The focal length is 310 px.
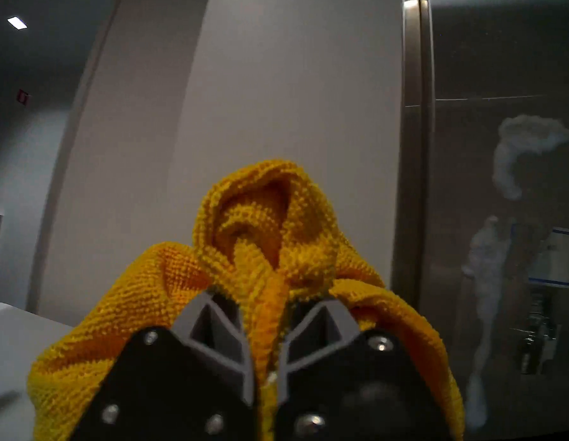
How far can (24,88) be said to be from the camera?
2607 mm

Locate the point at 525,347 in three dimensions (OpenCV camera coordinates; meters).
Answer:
(0.232, 0.125, 0.273)

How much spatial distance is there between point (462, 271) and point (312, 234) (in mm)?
242

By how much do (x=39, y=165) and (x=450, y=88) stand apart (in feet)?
10.654

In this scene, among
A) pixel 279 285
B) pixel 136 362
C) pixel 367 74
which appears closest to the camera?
pixel 136 362

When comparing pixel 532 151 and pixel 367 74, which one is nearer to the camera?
pixel 532 151

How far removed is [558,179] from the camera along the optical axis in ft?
0.946

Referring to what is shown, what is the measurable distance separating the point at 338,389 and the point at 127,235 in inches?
26.84

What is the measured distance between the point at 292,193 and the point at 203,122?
319 millimetres

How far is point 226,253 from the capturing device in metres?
0.111

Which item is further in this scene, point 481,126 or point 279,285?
point 481,126

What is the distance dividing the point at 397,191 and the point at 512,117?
0.474 ft

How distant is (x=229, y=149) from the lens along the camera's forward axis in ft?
1.240

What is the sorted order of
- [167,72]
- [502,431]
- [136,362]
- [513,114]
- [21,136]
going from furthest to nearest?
[21,136]
[167,72]
[513,114]
[502,431]
[136,362]

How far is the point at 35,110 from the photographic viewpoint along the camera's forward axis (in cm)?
254.8

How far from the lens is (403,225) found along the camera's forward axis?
329mm

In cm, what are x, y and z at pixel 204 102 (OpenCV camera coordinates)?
(-10.5, -15.7, 39.2)

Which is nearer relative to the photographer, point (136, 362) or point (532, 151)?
point (136, 362)

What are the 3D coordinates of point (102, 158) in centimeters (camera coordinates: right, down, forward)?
(-43.7, -14.4, 68.6)

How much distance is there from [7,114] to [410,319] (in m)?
3.977

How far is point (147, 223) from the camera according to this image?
0.646 m

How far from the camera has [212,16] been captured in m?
0.411

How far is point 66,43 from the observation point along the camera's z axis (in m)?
2.185
